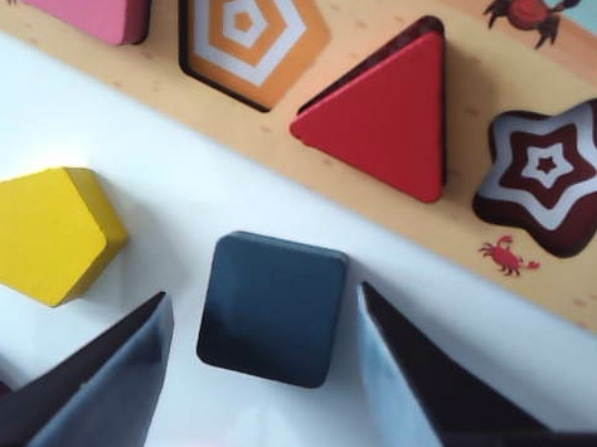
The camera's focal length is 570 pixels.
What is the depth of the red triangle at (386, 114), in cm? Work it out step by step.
Actual span ≈ 3.5 cm
Edge pixels: (360, 169), (434, 17)
Span in pixels = √((434 - 360)² + (169 - 17)²) = 169 px
Depth = focal length × actual span / span in pixels = 570 × 3.5 / 169 = 11.8 cm
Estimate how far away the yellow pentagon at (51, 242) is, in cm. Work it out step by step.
Actual span ≈ 3.2 cm
Edge pixels: (33, 174), (67, 299)
Span in pixels = √((67 - 33)² + (299 - 174)²) = 130 px
Depth = focal length × actual span / span in pixels = 570 × 3.2 / 130 = 14.0 cm
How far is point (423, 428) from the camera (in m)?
0.07
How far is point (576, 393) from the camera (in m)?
0.14
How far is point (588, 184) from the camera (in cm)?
12.5
